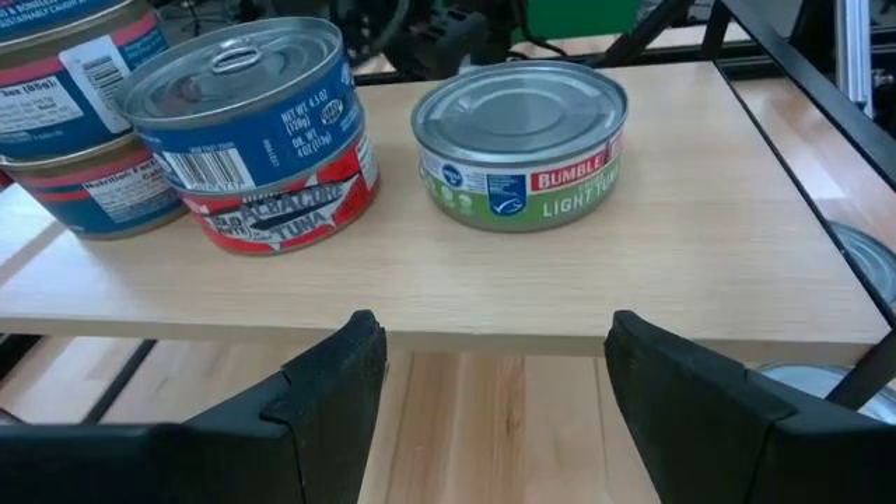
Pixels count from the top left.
Operator: Robot, how far are your fingertips from the single green-label tin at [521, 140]?
[a] 2.2 in [b] 4.6 in [c] 3.2 in [d] 6.7 in
Robot: c
